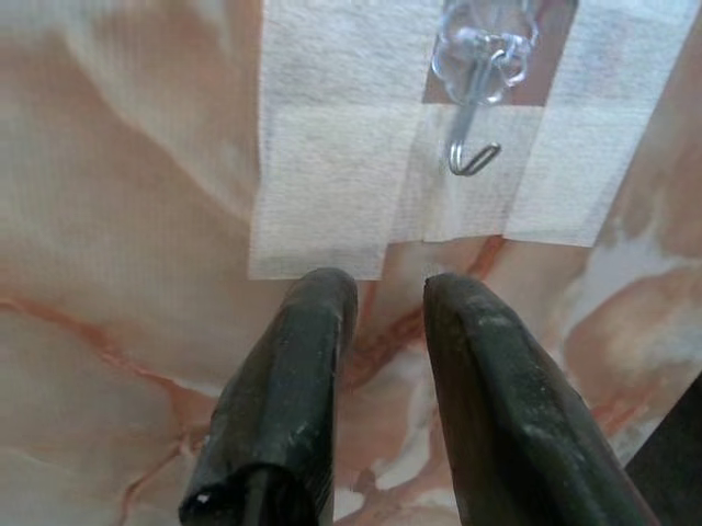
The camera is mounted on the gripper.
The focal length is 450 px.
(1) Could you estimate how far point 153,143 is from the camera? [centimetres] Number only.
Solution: 9.0
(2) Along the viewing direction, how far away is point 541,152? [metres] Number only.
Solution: 0.108
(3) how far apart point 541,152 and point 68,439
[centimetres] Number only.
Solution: 14.6
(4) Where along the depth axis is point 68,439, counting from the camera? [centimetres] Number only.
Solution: 12.1
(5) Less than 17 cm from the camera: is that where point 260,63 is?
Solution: Yes
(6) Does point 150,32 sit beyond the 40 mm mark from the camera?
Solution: Yes
